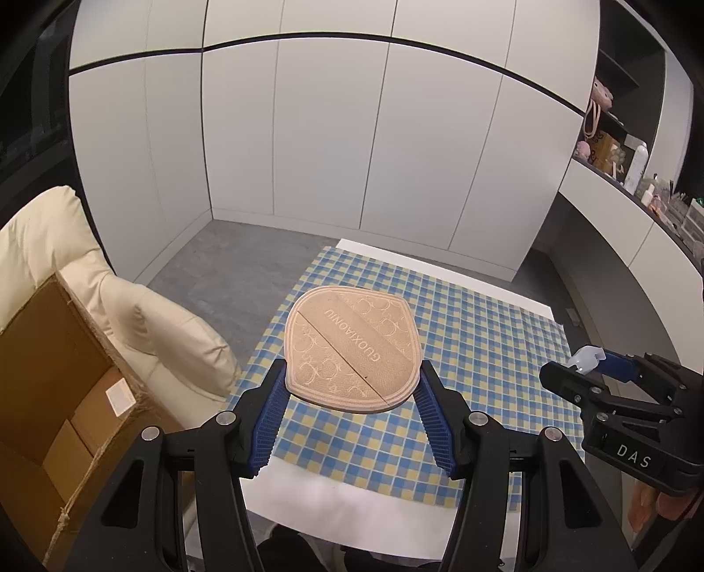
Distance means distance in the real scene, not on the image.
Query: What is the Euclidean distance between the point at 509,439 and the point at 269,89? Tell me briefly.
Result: Close to 1.346 meters.
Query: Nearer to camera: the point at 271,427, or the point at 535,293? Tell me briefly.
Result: Looks like the point at 271,427.
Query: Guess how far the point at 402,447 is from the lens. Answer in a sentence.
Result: The camera is 0.300 meters from the point at 402,447.
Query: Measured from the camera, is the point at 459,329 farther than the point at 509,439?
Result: Yes
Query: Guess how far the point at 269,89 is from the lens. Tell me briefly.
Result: Somewhere near 0.899 meters.
